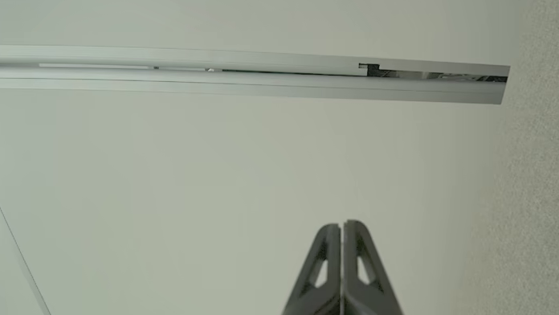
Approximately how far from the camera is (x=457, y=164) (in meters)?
0.700

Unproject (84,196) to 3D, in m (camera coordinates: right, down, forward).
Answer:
(-0.387, 0.081, 0.854)

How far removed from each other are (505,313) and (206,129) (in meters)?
0.600

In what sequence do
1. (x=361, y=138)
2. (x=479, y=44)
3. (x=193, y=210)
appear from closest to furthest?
(x=479, y=44), (x=361, y=138), (x=193, y=210)

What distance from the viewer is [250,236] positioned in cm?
83.5

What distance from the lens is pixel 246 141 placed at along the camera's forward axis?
759 mm

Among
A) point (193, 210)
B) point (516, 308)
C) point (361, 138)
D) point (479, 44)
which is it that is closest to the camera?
point (516, 308)

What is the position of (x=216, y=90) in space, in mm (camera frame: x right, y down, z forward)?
(-107, -115, 731)

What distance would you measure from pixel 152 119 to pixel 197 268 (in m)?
0.335

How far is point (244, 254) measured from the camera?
85.3 cm

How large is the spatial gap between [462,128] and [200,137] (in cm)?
47.8

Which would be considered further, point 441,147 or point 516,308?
point 441,147

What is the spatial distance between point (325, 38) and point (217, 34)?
0.590 feet

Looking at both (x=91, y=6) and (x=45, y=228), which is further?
(x=45, y=228)

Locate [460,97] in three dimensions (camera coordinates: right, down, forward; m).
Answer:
(0.313, -0.106, 0.664)

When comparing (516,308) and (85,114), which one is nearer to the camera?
(516,308)

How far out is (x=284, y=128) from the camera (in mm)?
738

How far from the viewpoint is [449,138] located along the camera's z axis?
68.7 centimetres

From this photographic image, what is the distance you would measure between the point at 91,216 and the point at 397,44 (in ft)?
2.268

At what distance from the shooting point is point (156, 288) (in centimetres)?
92.0

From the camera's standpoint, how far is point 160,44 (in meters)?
0.723

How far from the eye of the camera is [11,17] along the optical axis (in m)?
0.743

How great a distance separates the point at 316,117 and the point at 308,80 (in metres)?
0.065
